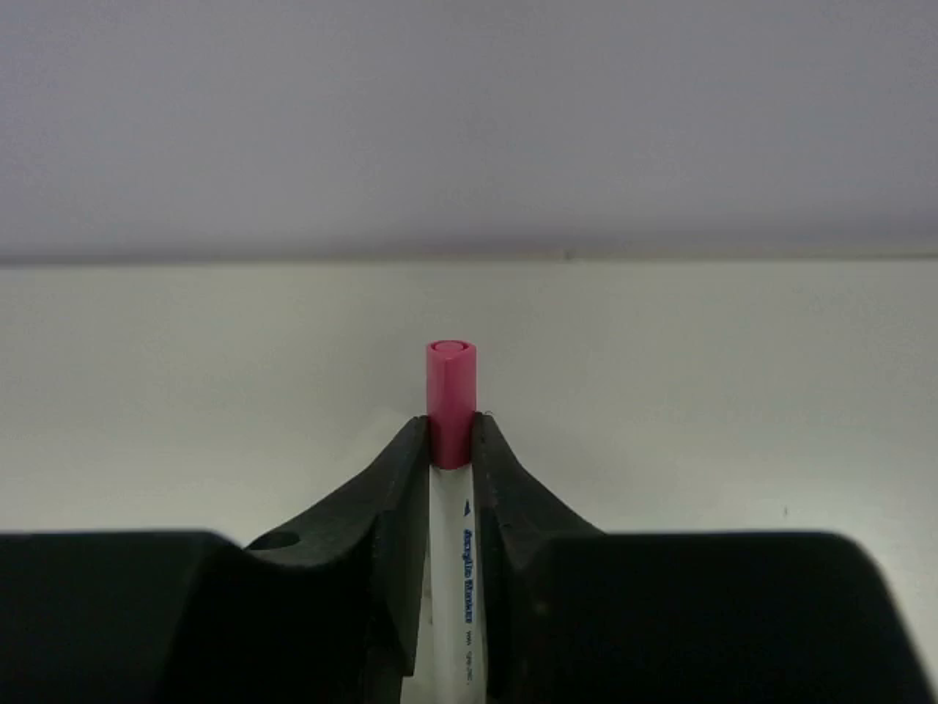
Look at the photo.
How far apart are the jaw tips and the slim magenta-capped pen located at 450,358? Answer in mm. about 27 millimetres
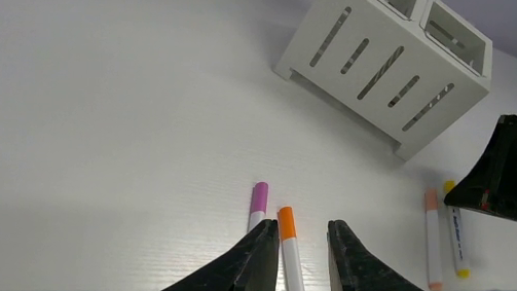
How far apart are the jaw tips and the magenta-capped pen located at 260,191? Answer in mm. about 210 millimetres
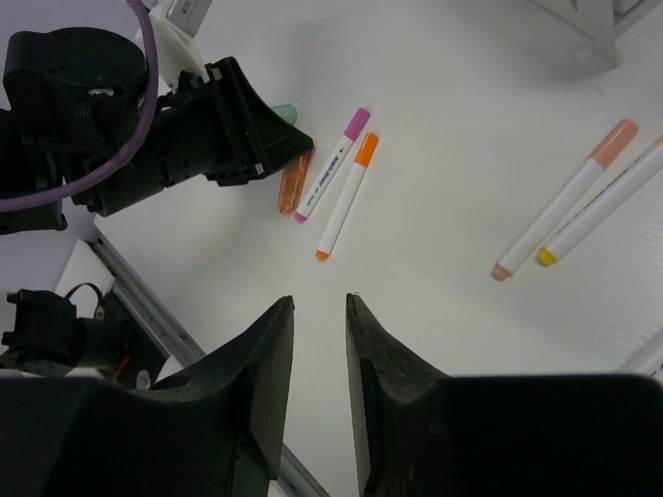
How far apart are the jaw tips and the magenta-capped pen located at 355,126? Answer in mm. about 268 millimetres
